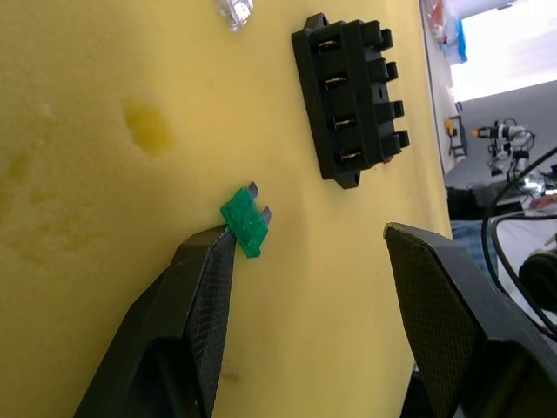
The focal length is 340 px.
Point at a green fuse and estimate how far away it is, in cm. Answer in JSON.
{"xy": [244, 225], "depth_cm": 9.3}
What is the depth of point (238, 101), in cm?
11.0
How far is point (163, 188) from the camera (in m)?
0.082
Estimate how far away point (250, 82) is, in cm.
11.7
